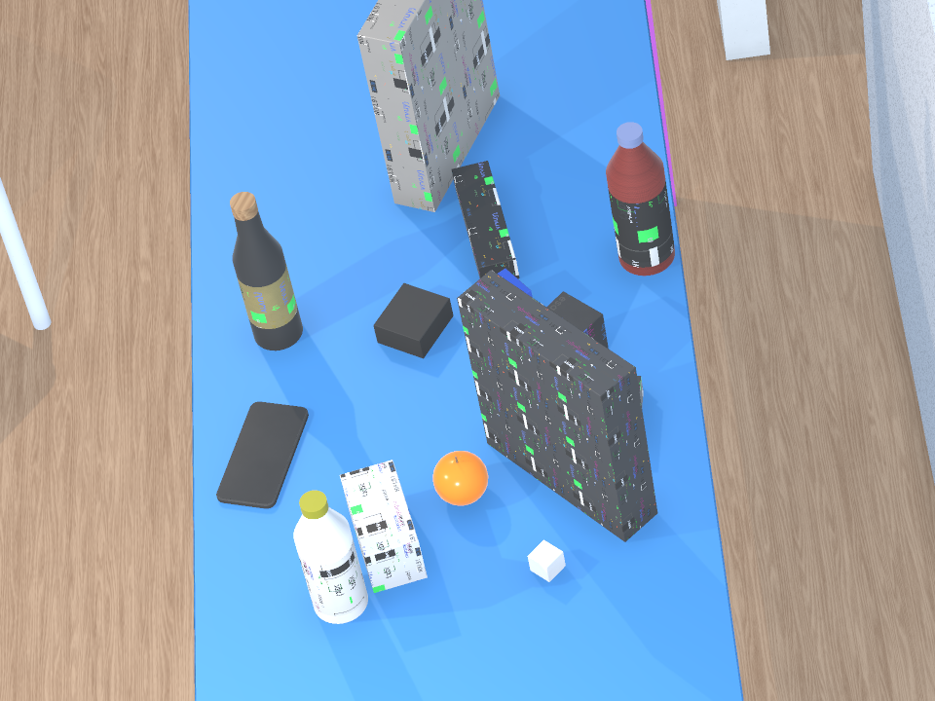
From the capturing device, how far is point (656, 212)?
3899 millimetres

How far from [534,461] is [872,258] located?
1.439m

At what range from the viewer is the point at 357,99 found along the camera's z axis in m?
4.233

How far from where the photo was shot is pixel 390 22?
3.893 m

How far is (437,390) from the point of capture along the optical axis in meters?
3.901

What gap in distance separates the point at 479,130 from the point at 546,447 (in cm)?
59.4

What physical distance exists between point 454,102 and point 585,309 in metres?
0.367

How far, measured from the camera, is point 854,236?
5.108 m

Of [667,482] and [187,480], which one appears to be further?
[187,480]

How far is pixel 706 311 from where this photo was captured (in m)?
5.050

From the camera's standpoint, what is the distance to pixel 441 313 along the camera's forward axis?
3.941 m

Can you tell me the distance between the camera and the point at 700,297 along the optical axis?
16.633 ft

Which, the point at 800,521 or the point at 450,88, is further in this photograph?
the point at 800,521

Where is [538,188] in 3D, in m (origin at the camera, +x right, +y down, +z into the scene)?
(0.087, -0.199, 4.090)

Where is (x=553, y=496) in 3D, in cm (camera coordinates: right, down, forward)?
(9.8, 16.5, 377.6)

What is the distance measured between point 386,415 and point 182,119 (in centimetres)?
169.3
